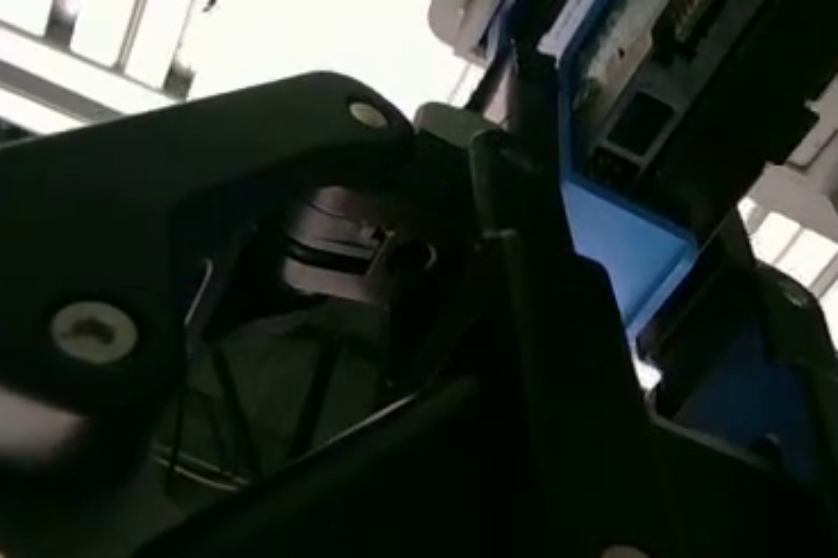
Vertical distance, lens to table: 11 in
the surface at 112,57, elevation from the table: 0 in
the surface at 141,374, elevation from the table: 9 in
